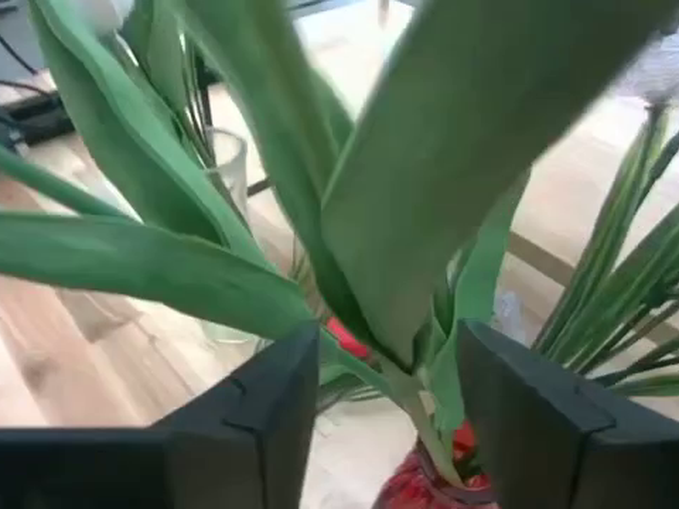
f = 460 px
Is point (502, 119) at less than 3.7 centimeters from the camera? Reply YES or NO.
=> NO
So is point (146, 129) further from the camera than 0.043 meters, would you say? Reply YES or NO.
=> YES
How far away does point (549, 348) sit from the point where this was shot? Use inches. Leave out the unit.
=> 5.3
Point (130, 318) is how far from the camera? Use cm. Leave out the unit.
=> 34.0
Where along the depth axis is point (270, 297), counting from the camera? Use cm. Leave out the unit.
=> 10.4
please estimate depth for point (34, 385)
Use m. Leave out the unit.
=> 0.301
